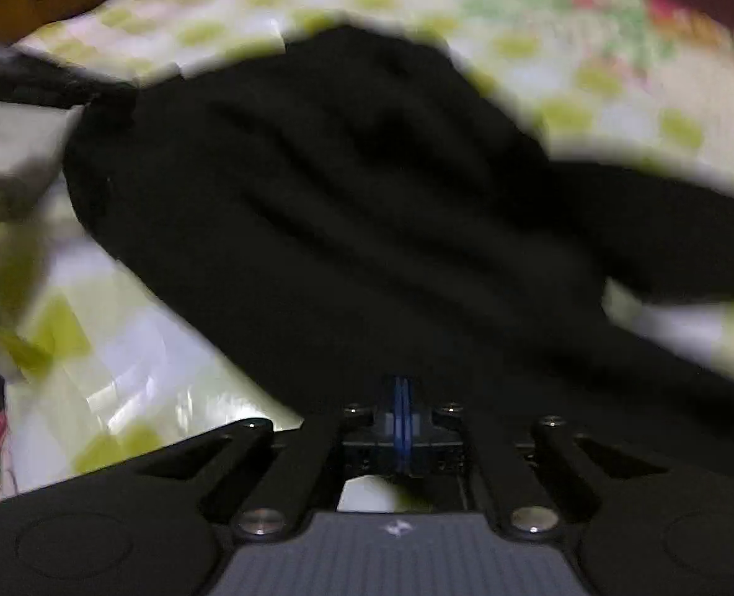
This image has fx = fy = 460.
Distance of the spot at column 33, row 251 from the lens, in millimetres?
266 mm.

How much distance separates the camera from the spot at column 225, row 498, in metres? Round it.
0.07 m.

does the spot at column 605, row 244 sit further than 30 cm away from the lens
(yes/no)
No.

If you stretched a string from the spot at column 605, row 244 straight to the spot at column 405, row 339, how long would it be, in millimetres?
138 mm.

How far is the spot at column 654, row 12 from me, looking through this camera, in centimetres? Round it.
63 cm.

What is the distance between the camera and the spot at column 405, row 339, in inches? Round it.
8 in.

